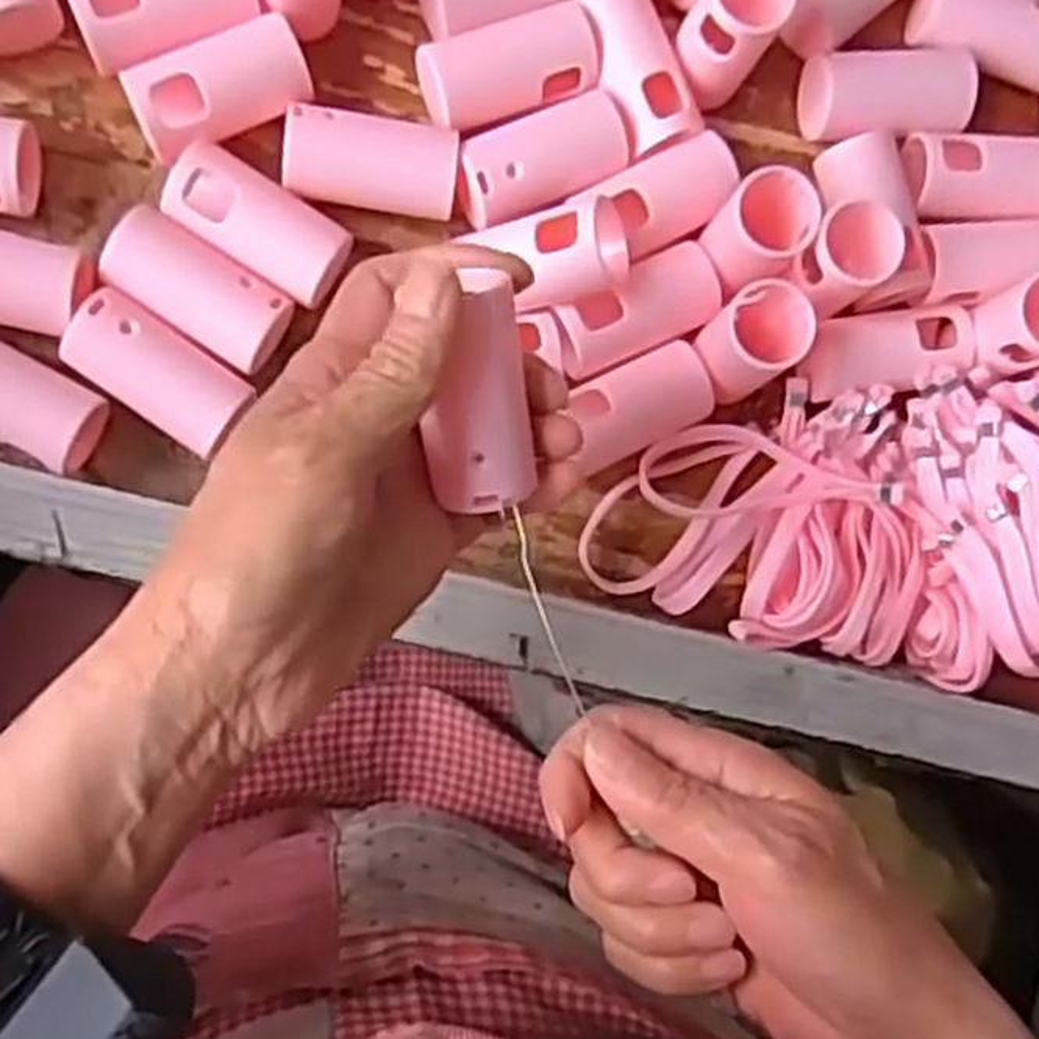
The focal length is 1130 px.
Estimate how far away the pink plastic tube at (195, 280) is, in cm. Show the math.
Edges: (110, 232), (279, 346)
True size ≈ 7.2 cm
Apparent size = √((279 - 110)² + (346 - 232)²) = 204 px
Depth = focal length × true size / apparent size = 1130 × 7.2 / 204 = 39.9 cm
